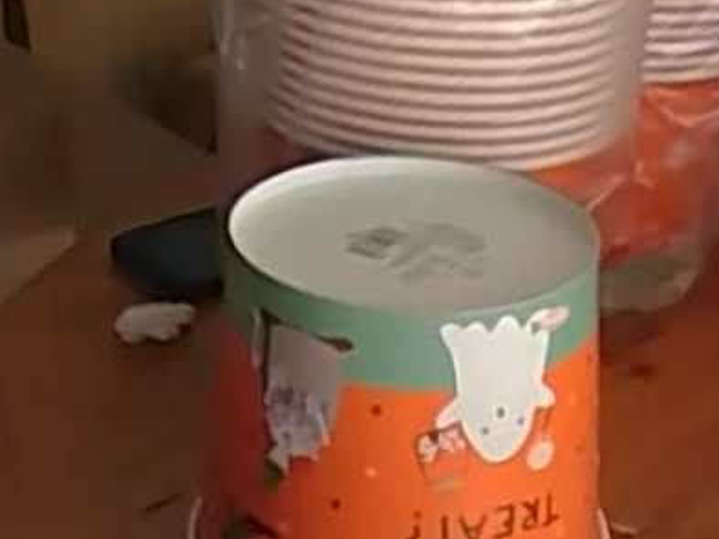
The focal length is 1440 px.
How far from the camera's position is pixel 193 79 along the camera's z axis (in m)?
1.61

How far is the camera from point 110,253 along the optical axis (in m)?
0.84

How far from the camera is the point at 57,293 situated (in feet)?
2.62

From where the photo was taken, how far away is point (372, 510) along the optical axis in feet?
1.58

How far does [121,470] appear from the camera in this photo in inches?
24.89

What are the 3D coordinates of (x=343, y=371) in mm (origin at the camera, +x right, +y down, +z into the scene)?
(-5, 33, 466)

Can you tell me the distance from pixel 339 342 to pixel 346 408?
0.073ft

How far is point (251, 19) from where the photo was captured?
0.62 meters

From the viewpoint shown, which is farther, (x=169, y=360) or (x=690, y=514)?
(x=169, y=360)

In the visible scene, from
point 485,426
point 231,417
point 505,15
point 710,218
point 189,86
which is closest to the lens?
point 485,426

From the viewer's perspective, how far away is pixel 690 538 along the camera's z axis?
0.60 meters

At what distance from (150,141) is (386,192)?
576 millimetres

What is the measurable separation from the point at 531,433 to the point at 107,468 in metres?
0.23

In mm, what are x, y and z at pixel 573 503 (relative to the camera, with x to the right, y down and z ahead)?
(77, 84, 513)

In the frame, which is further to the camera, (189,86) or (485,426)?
(189,86)

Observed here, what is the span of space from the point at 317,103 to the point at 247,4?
0.05 metres

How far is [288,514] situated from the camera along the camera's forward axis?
19.50 inches

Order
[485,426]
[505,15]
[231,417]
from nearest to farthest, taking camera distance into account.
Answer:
[485,426] < [505,15] < [231,417]

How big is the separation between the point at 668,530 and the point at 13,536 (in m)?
0.27

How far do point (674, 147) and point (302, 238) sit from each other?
0.29 metres

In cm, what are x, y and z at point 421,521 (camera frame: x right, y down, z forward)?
(2.1, 8.5, 48.0)

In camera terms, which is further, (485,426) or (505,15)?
(505,15)

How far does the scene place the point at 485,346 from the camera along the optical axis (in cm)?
46.2
